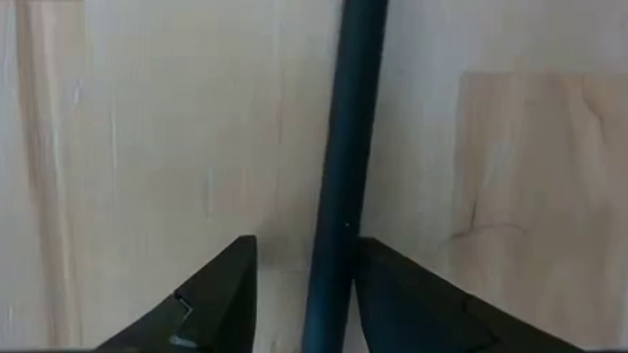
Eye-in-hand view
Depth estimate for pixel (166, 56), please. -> 0.100 m
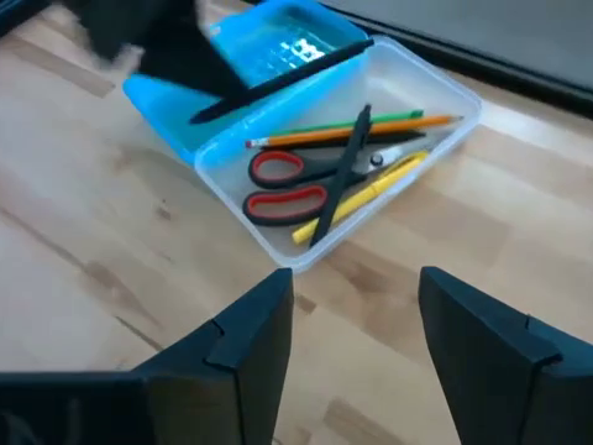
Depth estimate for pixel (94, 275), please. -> 0.330 m
